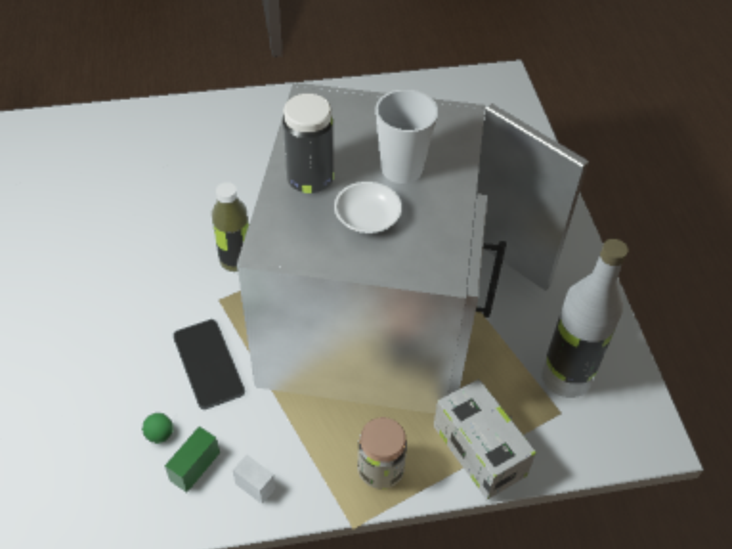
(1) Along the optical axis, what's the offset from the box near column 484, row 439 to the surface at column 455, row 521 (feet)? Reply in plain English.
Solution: Something like 2.4 ft.
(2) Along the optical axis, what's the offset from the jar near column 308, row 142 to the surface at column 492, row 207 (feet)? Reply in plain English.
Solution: Something like 1.0 ft.
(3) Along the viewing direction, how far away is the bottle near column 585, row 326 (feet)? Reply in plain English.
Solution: That's 3.9 ft.
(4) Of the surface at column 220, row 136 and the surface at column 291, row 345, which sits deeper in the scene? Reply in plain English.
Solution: I think the surface at column 220, row 136.
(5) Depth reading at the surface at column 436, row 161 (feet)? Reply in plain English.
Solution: Somewhere near 4.0 ft.
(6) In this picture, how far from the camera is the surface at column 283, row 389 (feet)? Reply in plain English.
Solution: 4.3 ft, roughly.
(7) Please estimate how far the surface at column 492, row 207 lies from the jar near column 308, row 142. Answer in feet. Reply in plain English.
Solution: It's about 1.4 ft.
